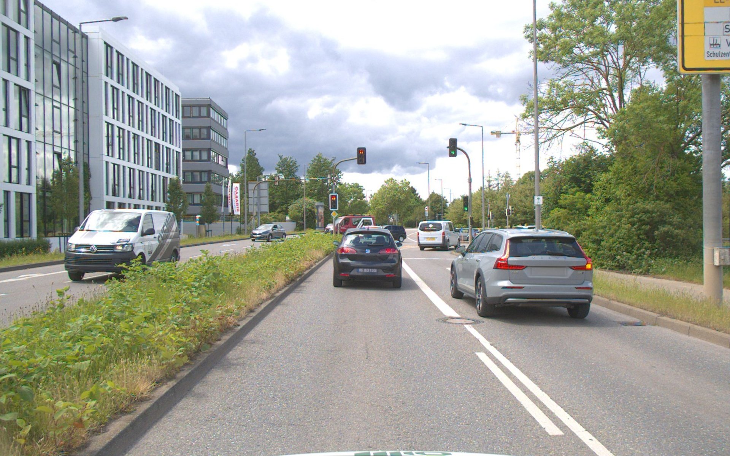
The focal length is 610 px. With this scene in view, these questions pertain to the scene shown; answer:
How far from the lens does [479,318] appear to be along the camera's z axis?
10330 mm

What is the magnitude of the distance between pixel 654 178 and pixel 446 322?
67.4 ft

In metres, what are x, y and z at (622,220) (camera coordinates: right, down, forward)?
(10.93, -0.14, 26.61)

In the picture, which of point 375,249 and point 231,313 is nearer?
point 231,313

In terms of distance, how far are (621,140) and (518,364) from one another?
2429cm

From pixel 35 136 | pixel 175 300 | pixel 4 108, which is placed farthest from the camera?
pixel 35 136

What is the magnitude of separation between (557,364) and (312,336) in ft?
10.8

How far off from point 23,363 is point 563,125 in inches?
1177

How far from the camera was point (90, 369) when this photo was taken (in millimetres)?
4841

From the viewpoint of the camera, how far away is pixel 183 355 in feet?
19.6

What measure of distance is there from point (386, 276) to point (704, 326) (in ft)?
22.8

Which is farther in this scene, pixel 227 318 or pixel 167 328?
pixel 227 318

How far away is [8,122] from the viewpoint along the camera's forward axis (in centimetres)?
4105

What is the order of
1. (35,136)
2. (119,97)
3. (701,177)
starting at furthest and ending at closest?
(119,97) → (35,136) → (701,177)

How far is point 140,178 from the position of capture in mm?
65547

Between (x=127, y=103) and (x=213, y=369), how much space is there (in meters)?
61.3

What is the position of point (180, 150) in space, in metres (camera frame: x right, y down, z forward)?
(-24.76, -9.17, 79.59)

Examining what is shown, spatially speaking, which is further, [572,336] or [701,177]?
[701,177]

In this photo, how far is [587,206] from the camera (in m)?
32.0

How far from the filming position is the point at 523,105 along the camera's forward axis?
27.3 metres

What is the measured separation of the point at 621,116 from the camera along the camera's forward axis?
2876cm

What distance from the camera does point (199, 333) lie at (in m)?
6.60

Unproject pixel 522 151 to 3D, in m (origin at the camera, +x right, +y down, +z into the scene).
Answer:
(6.84, -3.14, 27.70)
